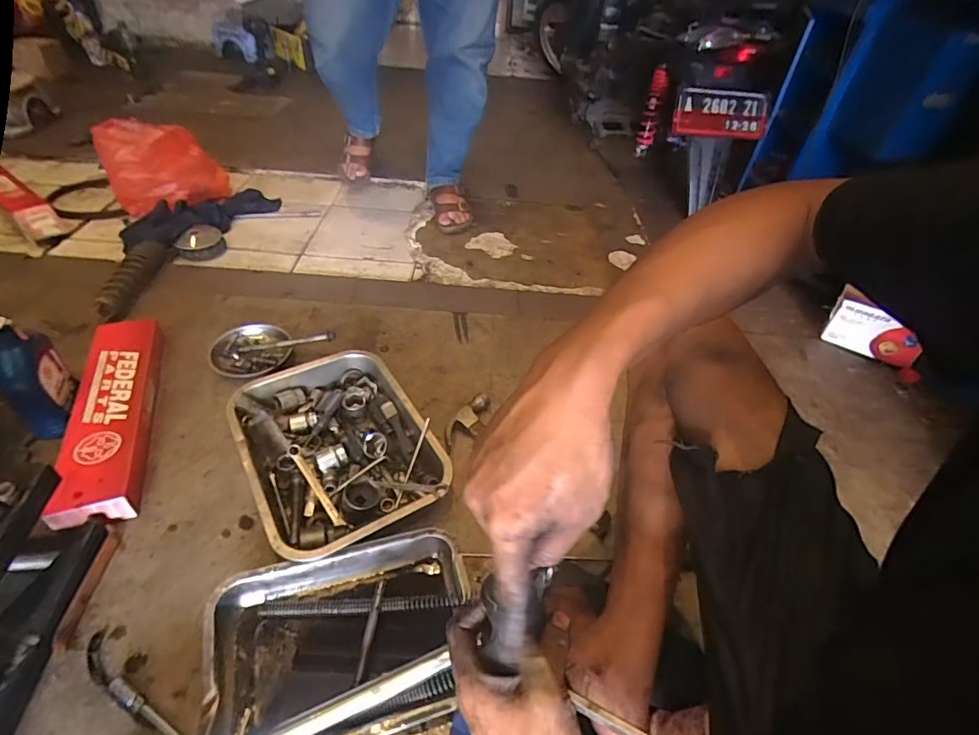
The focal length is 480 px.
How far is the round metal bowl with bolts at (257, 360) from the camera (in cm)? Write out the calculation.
Edge pixels: (209, 358), (289, 337)
True span ≈ 16.0 cm
Span in pixels = √((289 − 209)² + (358 − 337)²) = 83 px
Depth = focal length × true span ÷ span in pixels = 480 × 16.0 ÷ 83 = 92.5 cm
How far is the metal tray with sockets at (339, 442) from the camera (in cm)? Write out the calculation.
Edge pixels: (257, 510), (444, 449)
True span ≈ 31.6 cm
Span in pixels = √((444 − 257)² + (510 − 449)²) = 197 px
Depth = focal length × true span ÷ span in pixels = 480 × 31.6 ÷ 197 = 77.0 cm
